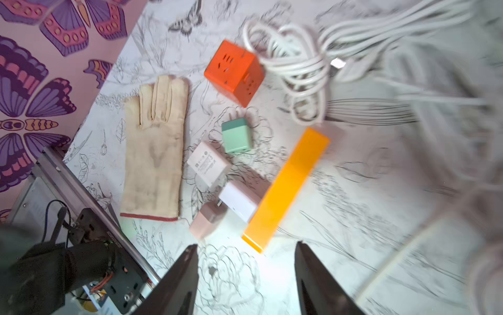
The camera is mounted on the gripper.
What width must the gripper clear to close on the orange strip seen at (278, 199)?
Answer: about 3.0 cm
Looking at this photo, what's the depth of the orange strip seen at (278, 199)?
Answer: about 21.4 cm
